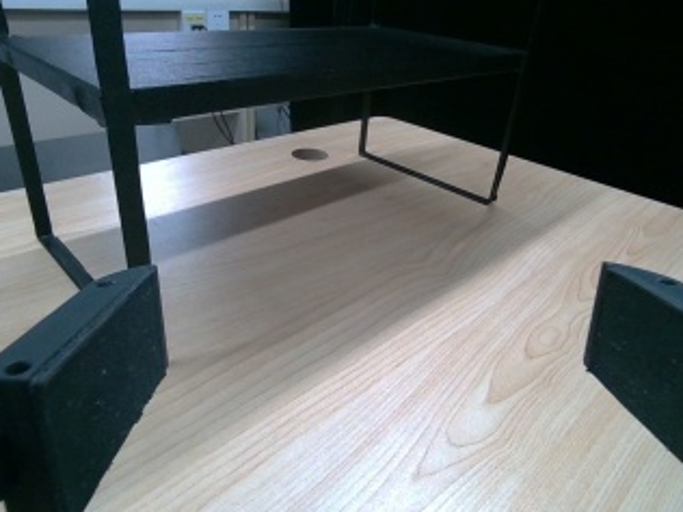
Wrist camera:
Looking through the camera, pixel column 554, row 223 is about 66.2 centimeters away.
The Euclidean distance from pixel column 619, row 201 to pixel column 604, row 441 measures 53.6 centimeters.
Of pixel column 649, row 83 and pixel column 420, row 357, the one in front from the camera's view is pixel column 420, row 357.
